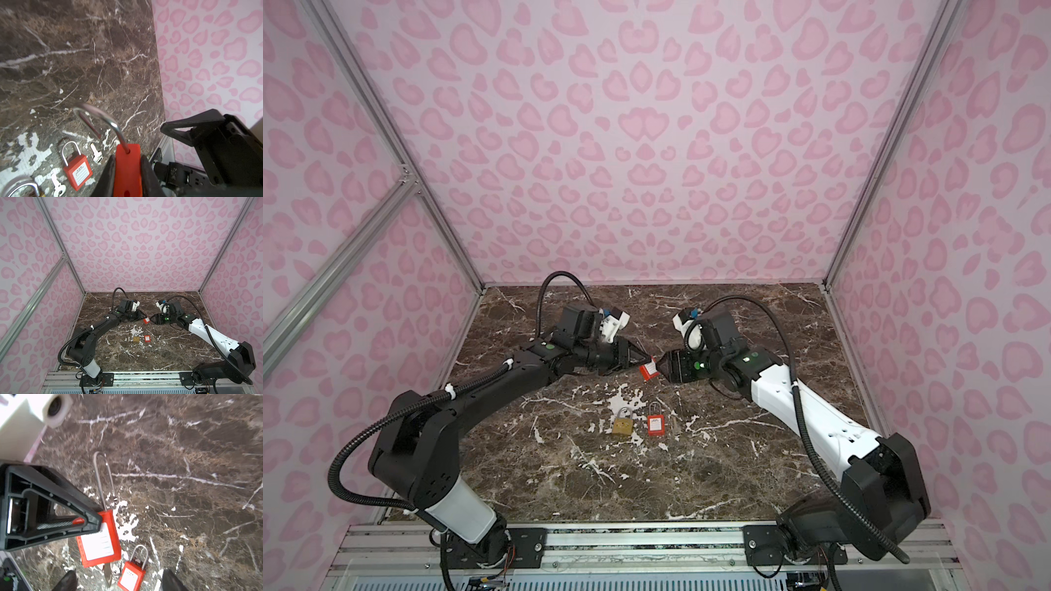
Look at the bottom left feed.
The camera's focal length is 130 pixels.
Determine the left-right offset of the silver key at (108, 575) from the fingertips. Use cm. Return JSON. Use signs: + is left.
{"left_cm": 1.9}
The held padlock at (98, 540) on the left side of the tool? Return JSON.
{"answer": true}
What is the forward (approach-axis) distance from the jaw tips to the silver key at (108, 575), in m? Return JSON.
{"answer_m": 0.129}
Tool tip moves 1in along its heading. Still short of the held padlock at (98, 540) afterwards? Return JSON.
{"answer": true}
